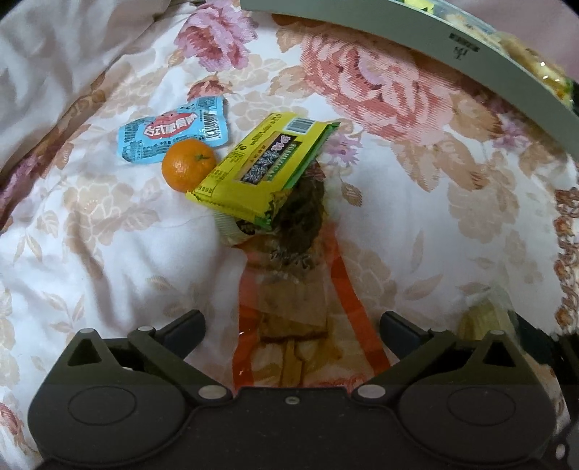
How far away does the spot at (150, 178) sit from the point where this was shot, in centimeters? 16.6 cm
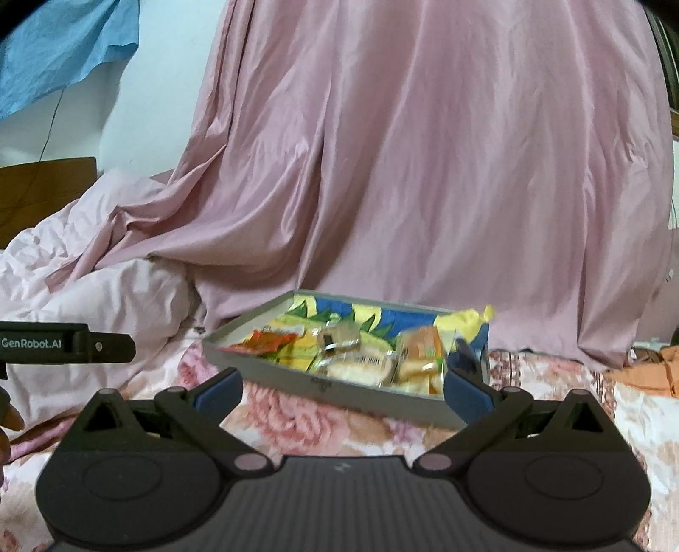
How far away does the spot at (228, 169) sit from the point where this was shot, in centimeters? 57.9 cm
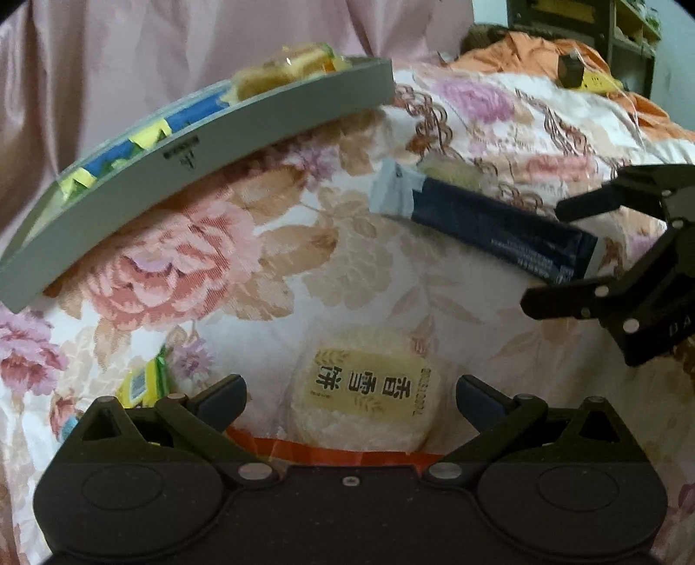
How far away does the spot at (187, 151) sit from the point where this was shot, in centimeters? 16.4 cm
